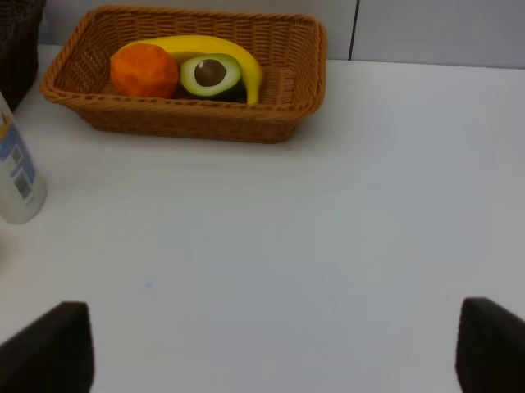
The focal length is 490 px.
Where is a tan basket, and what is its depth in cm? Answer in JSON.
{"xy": [287, 44], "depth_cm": 63.4}
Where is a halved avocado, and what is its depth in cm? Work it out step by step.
Location: (210, 77)
Endpoints: (180, 77), (241, 77)
Size in the image = 241 - 180 = 61 px
Real size ≈ 7.3 cm
Depth = focal length · real size / size in the image = 490 · 7.3 / 61 = 58.6 cm
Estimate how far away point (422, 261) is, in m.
0.453
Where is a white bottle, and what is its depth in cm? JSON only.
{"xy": [22, 186], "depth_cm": 46.1}
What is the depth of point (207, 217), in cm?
48.9
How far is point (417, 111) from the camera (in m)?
0.605
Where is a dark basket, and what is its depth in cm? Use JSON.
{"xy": [20, 15], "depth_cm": 56.1}
